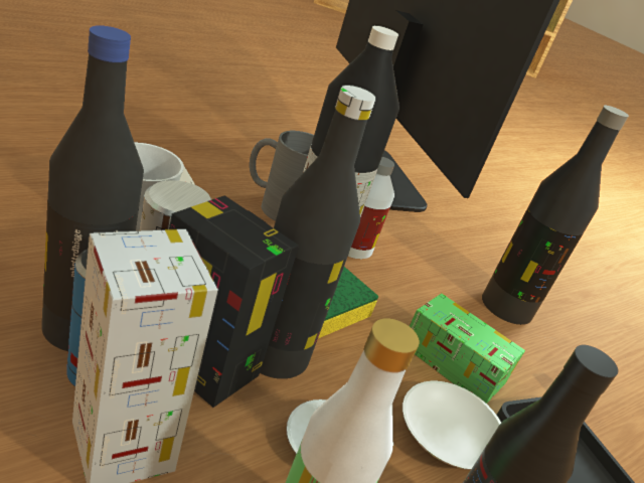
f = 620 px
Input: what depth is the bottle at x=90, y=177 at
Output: The bottle at x=90, y=177 sits about 19.8 inches away.
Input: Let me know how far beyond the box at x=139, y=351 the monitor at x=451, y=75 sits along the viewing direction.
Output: 17.4 inches farther.
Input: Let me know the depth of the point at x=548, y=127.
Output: 66.4 inches or so.
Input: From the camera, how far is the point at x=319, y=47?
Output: The point at x=319, y=47 sits about 67.4 inches away.
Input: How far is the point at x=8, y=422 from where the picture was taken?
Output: Estimated at 20.6 inches.
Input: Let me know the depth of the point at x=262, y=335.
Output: I'd estimate 23.4 inches.
